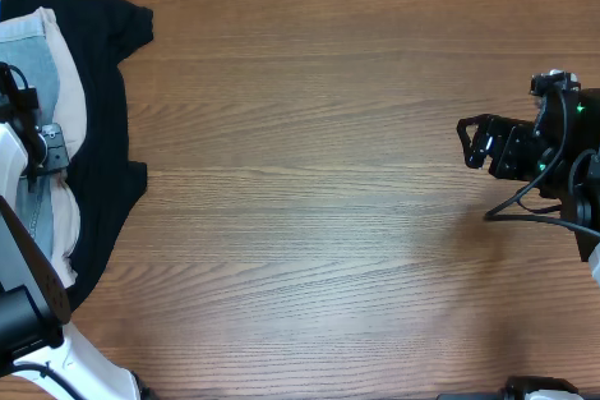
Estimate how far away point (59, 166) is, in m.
0.830
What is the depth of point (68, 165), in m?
0.833
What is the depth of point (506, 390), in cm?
71.3
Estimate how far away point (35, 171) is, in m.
0.818
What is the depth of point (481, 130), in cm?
67.8
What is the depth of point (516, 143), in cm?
67.1
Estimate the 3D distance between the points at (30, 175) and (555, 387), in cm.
73.6
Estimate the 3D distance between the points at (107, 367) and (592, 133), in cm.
56.6
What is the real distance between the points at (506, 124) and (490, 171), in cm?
5.7
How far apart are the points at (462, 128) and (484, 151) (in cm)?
6.2
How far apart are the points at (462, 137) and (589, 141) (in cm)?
17.8
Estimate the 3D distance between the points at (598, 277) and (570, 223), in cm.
5.5
